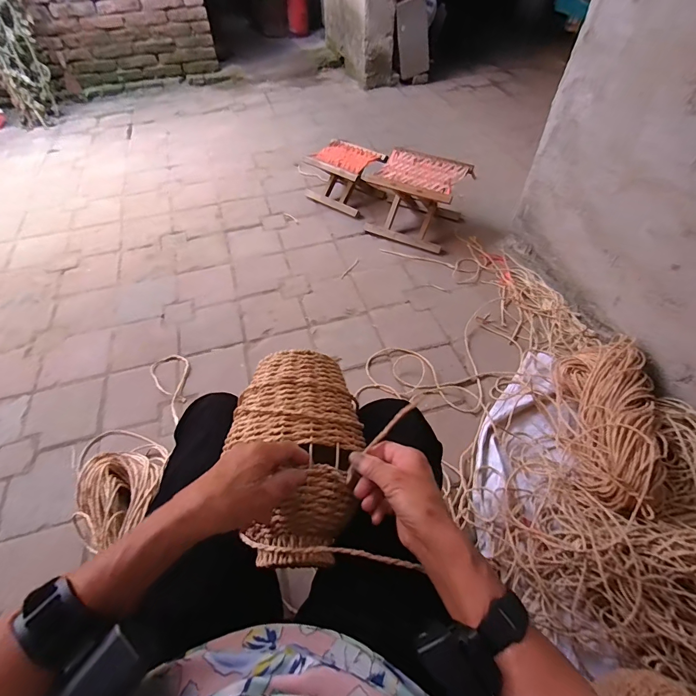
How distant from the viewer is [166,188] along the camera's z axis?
1.800 metres

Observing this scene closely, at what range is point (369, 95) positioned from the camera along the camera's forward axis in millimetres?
2447

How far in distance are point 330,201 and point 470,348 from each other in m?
0.931

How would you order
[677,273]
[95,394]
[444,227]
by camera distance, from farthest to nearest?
1. [444,227]
2. [95,394]
3. [677,273]

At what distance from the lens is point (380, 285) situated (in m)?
1.375

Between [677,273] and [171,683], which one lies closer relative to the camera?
[171,683]

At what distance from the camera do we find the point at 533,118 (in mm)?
2340

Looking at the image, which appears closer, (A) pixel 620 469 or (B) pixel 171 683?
(B) pixel 171 683

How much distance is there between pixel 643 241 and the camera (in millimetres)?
991

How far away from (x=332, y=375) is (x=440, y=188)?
110.3 centimetres

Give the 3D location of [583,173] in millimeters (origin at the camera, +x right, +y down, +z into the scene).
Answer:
(680, -504, 1104)

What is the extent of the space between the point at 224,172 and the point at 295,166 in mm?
357

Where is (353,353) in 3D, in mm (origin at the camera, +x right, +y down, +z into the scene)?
(17, 17, 1170)

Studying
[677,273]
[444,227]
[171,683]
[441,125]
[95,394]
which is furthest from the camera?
[441,125]

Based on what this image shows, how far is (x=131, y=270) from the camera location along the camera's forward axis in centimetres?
144.3

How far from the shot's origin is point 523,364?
1161 millimetres

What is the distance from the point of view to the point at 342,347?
3.903 ft

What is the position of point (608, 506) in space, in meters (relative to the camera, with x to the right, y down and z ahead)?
(0.569, 0.347, 0.833)

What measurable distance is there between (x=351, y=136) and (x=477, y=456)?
1.907 m

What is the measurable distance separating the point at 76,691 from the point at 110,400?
961 mm

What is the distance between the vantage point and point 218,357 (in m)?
1.163

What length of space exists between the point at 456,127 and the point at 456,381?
6.139ft

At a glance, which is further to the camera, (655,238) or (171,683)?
(655,238)
